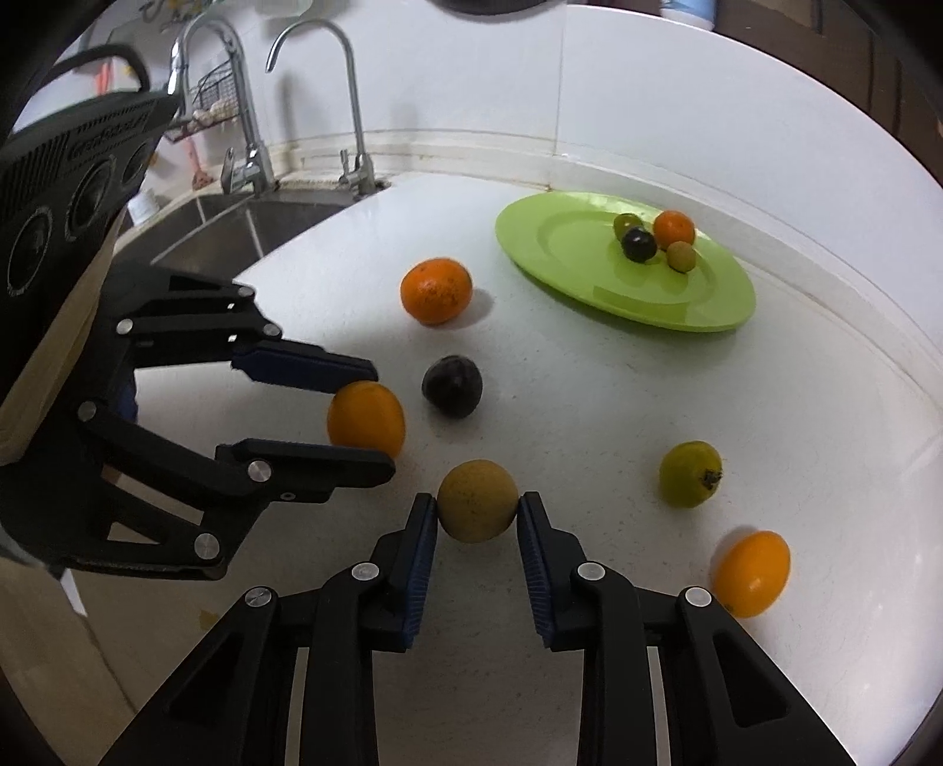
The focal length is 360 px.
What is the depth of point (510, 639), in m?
0.108
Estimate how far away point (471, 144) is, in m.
0.370
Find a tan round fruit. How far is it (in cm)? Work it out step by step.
Pixel: (476, 498)
Opposite edges: (463, 463), (490, 539)
Apparent span = sqrt((490 - 463)**2 + (539 - 463)**2) = 81 px
Physical span ~ 2.6 cm
Depth = focal length * physical span / apparent span = 360 * 2.6 / 81 = 11.6 cm
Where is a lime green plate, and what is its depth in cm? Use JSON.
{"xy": [558, 235], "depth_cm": 27.3}
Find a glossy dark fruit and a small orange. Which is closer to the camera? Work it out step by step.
Glossy dark fruit: at (453, 381), depth ~ 15.3 cm
Small orange: at (437, 288), depth ~ 18.4 cm
Depths: 15.3 < 18.4
Closer to the camera: glossy dark fruit
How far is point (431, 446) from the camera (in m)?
0.158
